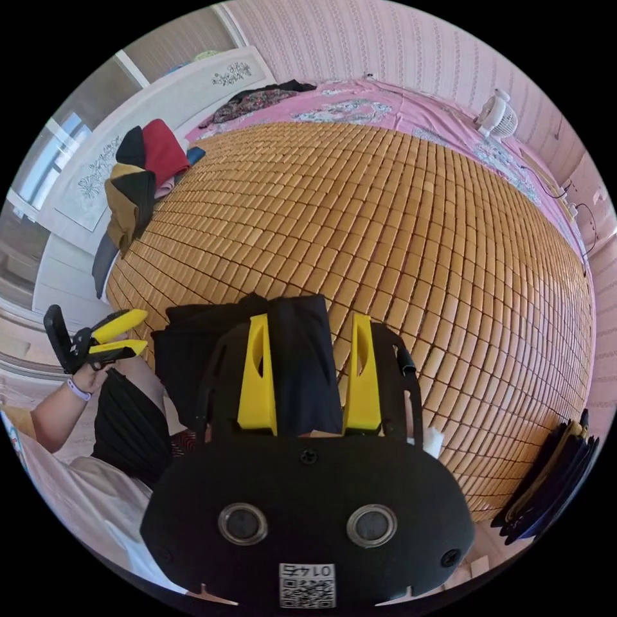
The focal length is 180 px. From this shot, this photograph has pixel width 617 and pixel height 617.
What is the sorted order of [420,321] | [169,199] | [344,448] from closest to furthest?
1. [344,448]
2. [420,321]
3. [169,199]

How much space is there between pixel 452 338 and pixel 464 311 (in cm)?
4.7

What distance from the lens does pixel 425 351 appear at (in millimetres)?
207

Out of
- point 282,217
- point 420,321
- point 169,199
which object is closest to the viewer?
point 420,321

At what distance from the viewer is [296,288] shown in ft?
0.856

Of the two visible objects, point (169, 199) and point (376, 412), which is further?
point (169, 199)

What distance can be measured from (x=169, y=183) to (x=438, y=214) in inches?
30.60

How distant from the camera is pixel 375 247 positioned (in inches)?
9.89

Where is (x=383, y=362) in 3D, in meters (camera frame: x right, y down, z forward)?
(0.036, 0.023, 0.078)

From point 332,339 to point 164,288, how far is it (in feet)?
1.218

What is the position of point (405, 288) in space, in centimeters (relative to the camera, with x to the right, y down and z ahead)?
(14.0, -3.5, 23.0)

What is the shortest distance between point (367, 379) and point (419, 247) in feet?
0.850

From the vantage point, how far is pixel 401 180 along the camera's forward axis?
27.3 cm

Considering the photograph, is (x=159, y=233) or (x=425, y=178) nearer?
(x=425, y=178)

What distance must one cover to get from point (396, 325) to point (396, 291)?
0.048 m

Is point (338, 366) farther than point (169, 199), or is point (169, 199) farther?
point (169, 199)

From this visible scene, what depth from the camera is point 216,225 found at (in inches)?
13.11

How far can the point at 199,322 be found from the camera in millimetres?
268

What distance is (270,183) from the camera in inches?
13.16

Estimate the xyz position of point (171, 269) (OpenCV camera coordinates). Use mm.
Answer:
(-308, -99, 333)

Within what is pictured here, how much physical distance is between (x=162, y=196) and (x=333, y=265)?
707mm

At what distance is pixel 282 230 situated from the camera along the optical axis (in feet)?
0.955

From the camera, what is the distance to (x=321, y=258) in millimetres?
264
